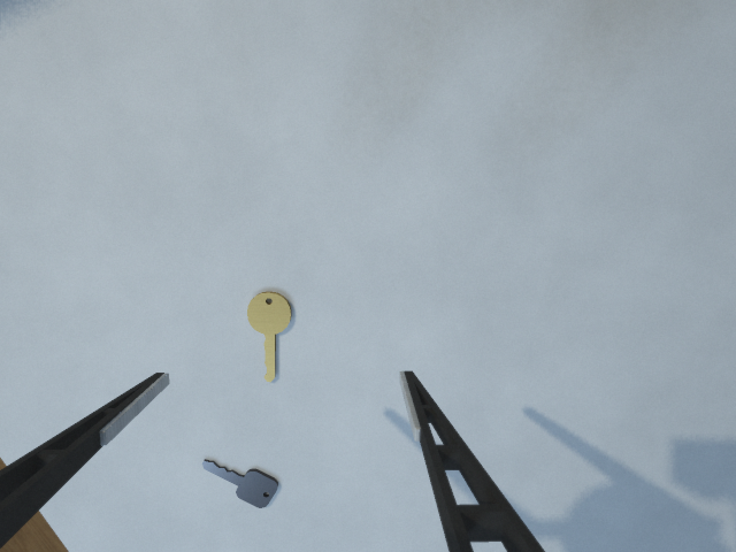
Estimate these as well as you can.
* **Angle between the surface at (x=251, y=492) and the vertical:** 90 deg
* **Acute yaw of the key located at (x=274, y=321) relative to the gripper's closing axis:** 83 deg
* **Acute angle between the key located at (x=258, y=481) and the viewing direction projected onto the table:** 55 deg
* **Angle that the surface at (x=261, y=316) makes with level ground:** 0 deg
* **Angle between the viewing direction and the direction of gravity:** 11 deg
